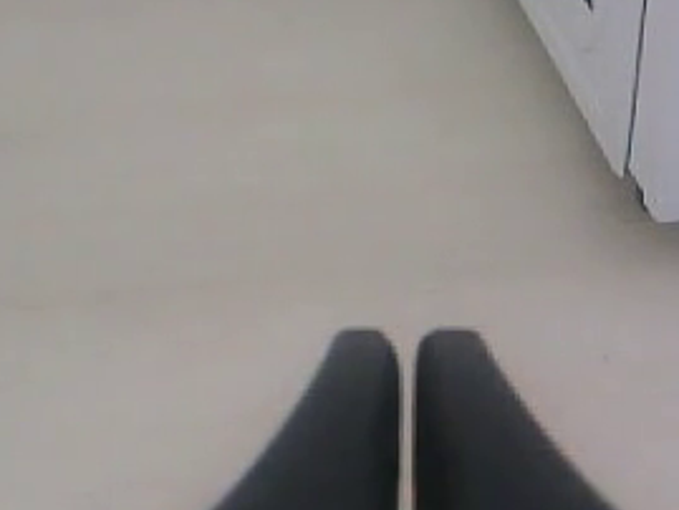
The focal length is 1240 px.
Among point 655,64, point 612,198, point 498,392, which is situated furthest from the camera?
point 612,198

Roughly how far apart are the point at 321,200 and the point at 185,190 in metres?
0.053

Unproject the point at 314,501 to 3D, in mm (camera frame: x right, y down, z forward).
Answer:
(-2, 16, 85)

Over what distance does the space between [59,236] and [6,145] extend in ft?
0.228

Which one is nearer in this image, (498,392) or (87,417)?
(498,392)

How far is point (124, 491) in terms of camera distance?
1.184ft

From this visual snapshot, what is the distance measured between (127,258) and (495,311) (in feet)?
0.429

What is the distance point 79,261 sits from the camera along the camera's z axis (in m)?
0.442

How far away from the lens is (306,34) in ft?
1.849

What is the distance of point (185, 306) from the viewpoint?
1.376ft

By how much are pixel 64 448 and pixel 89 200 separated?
12.3 cm

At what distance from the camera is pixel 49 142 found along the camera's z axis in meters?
0.503

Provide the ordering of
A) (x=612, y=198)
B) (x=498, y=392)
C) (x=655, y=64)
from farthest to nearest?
(x=612, y=198) > (x=655, y=64) > (x=498, y=392)

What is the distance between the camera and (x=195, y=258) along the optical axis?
1.441 ft

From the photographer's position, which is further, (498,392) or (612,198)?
(612,198)

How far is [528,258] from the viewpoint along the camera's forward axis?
1.406 ft

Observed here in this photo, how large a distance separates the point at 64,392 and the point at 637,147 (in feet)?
0.654

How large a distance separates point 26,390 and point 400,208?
145 millimetres

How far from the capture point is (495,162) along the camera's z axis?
475mm

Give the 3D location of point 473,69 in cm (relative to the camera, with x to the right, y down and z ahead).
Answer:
(5.8, -8.0, 53.0)

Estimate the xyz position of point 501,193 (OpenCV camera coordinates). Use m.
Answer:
(0.060, -0.023, 0.459)

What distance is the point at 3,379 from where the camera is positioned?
398mm
